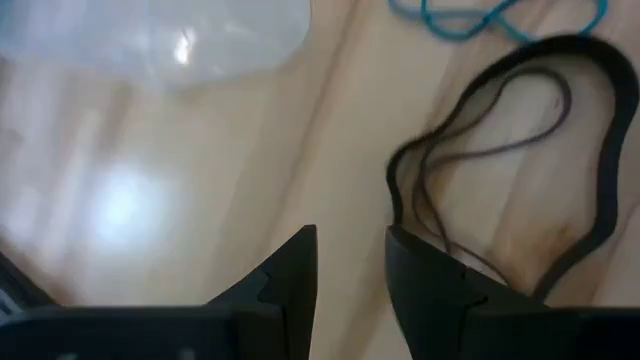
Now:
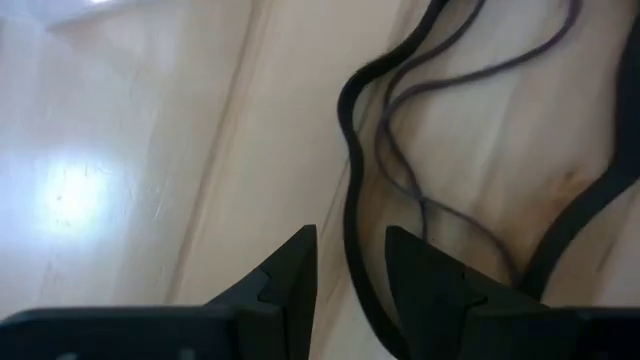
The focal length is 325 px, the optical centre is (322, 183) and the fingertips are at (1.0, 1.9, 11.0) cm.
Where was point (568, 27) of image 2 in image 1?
[562, 120]
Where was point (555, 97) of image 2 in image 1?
[552, 171]
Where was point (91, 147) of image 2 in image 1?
[177, 175]
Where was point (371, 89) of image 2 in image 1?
[411, 155]
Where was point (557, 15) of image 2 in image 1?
[553, 111]
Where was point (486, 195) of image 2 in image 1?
[497, 243]
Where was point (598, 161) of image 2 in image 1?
[585, 221]
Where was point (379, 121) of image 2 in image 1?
[416, 179]
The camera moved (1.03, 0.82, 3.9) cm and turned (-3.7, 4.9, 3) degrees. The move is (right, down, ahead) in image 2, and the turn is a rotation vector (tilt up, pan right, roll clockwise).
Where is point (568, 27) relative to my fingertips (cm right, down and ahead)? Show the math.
Match in image 1: (562, 120)
Lens distortion: small
With the camera's turn undone = (562, 120) rotated by (3.7, -4.9, -3) degrees = (521, 91)
Parallax in y = 91 − 27 = 64 px
Pixels from centre = 91 − 183 = -92 px
Depth = (focal length × move down − pixels from centre × move ahead) / parallax = (325 × 0.82 − (-92) × 3.9) / 64 = (266.5 − (-358.8)) / 64 = 625.3 / 64 = 9.8 cm
Right of the camera = (x − centre x) × depth / focal length = (568 − 322) × 9.8 / 325 = 7.4 cm
Down from the camera = (y − centre y) × depth / focal length = (27 − 183) × 9.8 / 325 = -4.7 cm
Offset = (right, down, depth) − fingertips = (7.4, -4.7, 9.8) − (1.0, 1.9, 11.0) = (6.4, -6.6, -1.2) cm
Is that point where the fingertips would close? no
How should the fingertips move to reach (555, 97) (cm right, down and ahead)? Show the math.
Match in image 1: (552, 171)
Lens distortion: small
With the camera's turn undone = (552, 171) rotated by (3.7, -4.9, -3) degrees = (512, 140)
Parallax in x = 512 − 555 = -43 px
Pixels from centre = 512 − 322 = 190 px
Depth = (focal length × move right − pixels from centre × move ahead) / parallax = (325 × 1.03 − 190 × 3.9) / (-43) = (334.75 − 741) / (-43) = -406.25 / (-43) = 9.4 cm
Right of the camera = (x − centre x) × depth / focal length = (555 − 322) × 9.4 / 325 = 6.7 cm
Down from the camera = (y − centre y) × depth / focal length = (97 − 183) × 9.4 / 325 = -2.5 cm
Offset = (right, down, depth) − fingertips = (6.7, -2.5, 9.4) − (1.0, 1.9, 11.0) = (5.7, -4.4, -1.6) cm
Is that point where the fingertips would close? no
